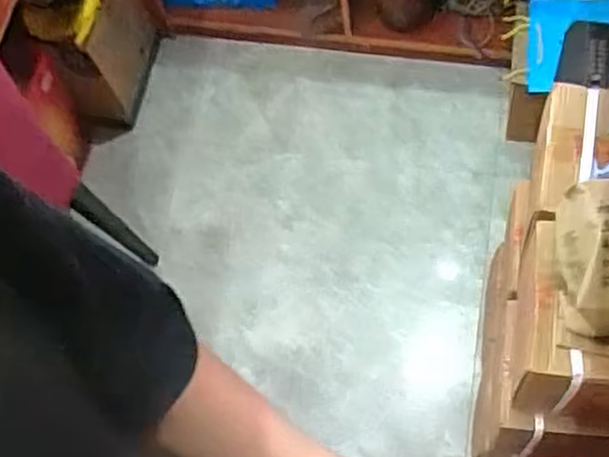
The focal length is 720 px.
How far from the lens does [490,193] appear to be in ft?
6.048

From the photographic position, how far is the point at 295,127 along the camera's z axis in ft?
6.616

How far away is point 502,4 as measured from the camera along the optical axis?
1939 millimetres

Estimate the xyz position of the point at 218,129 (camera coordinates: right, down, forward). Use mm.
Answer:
(-221, -261, 2090)

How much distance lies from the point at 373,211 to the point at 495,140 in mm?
386

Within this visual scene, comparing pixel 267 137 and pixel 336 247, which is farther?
pixel 267 137

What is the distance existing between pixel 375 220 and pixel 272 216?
0.258 meters

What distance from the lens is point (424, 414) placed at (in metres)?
1.629

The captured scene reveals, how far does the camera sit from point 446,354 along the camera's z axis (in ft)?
5.515

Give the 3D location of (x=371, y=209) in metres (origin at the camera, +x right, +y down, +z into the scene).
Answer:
(0.174, -0.047, 1.863)

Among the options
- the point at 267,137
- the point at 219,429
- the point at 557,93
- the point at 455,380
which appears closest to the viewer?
the point at 219,429

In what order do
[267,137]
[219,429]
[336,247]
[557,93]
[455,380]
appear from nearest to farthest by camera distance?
[219,429] → [557,93] → [455,380] → [336,247] → [267,137]

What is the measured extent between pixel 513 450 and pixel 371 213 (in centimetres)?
78.8

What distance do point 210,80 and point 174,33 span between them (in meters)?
0.211

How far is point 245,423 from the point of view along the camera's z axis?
1.437 ft

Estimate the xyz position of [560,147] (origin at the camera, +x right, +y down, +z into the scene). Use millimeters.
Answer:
(369, -120, 1018)

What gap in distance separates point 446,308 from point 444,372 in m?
0.164

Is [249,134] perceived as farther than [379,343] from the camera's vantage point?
Yes

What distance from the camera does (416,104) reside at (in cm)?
199.0

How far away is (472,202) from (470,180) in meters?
0.063

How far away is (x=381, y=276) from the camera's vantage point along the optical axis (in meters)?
1.789

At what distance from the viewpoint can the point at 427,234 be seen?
1.820 meters

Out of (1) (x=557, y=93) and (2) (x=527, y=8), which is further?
(2) (x=527, y=8)
